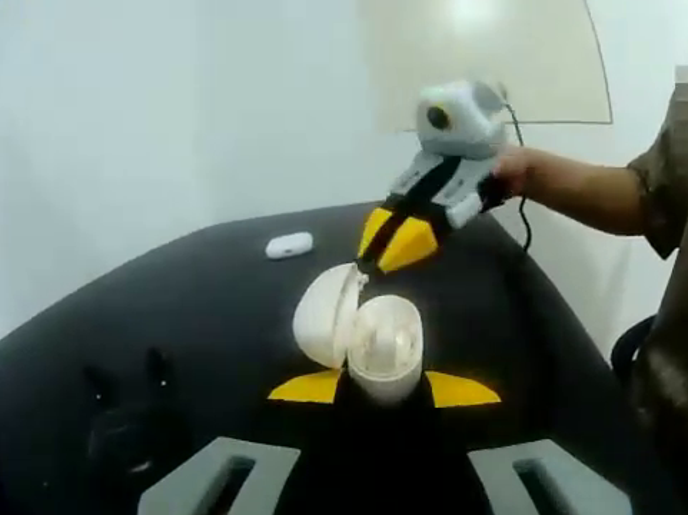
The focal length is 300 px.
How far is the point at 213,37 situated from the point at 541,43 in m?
0.851

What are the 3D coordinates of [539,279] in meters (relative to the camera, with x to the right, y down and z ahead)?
(0.146, 0.019, 0.193)

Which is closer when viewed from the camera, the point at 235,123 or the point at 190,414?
the point at 190,414

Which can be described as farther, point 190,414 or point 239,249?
point 239,249

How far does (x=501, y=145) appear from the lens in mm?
233

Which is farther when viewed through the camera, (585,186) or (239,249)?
(239,249)

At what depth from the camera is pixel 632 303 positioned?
572mm

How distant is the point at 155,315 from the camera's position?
25.7 cm

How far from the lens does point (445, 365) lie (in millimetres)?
139

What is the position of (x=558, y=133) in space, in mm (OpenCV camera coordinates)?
(486, -281, 524)

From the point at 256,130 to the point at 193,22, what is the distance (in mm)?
449

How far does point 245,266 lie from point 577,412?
355 mm

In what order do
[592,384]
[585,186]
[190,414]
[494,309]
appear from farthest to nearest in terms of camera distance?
1. [585,186]
2. [494,309]
3. [190,414]
4. [592,384]

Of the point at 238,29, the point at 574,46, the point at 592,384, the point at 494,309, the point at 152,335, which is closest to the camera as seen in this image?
the point at 592,384

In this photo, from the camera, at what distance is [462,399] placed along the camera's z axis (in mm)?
87

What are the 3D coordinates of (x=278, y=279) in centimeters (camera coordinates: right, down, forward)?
(-6.6, 2.3, 30.0)

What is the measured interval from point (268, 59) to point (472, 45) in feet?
1.614

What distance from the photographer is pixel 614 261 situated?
55.4 cm

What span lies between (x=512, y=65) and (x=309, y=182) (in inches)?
21.89

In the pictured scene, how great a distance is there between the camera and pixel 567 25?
405mm

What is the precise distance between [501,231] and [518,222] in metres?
0.355

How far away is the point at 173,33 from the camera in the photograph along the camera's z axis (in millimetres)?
568

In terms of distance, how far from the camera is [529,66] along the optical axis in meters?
0.484
